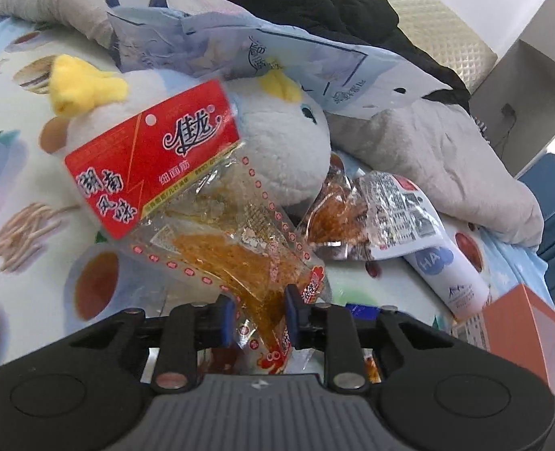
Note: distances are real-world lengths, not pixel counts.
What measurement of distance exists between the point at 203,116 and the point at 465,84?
6.699 ft

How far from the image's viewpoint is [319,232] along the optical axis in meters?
0.273

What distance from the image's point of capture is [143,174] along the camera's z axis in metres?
0.139

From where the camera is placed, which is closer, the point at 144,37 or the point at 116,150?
the point at 116,150

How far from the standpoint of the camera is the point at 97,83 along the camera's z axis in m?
0.143

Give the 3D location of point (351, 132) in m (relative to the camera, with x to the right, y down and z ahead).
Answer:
(0.105, -0.129, 0.399)

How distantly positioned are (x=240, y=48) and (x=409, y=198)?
241 millimetres

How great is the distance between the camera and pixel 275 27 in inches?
7.07

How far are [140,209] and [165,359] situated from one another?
0.309 ft

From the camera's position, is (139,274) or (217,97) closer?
(217,97)

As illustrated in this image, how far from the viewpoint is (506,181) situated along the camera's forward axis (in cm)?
56.6

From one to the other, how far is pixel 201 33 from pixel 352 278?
25.2cm

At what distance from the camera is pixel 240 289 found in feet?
0.469

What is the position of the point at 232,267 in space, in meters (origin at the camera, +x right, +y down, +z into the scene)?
(-0.022, 0.021, 0.147)

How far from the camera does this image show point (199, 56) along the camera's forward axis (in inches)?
7.75

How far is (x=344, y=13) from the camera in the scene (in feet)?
1.645

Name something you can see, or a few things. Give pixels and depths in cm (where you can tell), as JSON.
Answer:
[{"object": "cloth", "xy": [0, 193]}, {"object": "plush", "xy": [302, 157], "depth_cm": 22.0}, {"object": "red-topped pack", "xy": [197, 193]}]

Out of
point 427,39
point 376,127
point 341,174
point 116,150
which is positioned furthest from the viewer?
point 427,39
